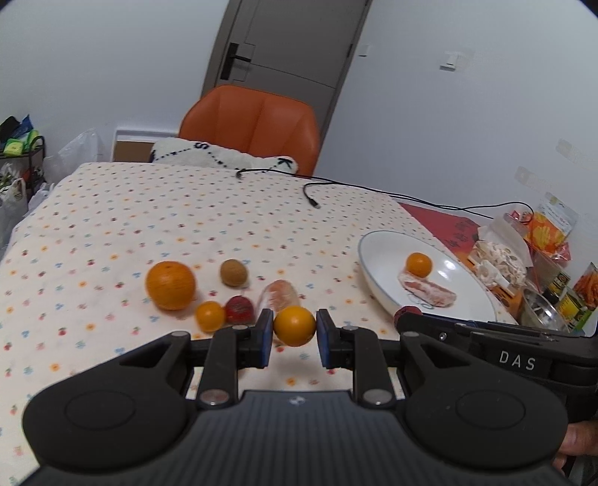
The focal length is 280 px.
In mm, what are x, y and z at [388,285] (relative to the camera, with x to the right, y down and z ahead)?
(114, 44, 332)

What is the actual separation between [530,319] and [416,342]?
41.0 centimetres

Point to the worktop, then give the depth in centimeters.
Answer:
[112,209], 30.1 centimeters

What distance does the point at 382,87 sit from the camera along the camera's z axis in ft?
4.341

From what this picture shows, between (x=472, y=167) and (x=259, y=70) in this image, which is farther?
(x=259, y=70)

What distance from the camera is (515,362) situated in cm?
9.2

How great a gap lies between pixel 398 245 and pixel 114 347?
36.8cm

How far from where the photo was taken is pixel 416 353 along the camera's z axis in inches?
3.20

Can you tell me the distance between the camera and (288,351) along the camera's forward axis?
0.217 metres

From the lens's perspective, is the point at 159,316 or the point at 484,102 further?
the point at 484,102

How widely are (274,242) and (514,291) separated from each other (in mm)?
483

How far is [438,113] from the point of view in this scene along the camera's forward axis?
3.347 feet

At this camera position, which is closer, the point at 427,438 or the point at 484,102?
the point at 427,438

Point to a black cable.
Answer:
[313,202]

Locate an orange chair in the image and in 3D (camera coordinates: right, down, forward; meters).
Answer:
[250, 125], at (-0.162, -0.434, 0.900)

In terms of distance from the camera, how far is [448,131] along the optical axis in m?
0.989

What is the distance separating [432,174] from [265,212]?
972 millimetres

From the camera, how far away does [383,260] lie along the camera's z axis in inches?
14.27

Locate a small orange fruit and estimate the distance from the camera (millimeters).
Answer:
[294, 325], 137 millimeters

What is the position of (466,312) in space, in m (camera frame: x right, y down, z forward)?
(0.230, 0.085, 0.321)

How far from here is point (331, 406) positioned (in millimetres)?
57

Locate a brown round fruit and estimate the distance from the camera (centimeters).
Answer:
[234,278], 25.3 centimeters
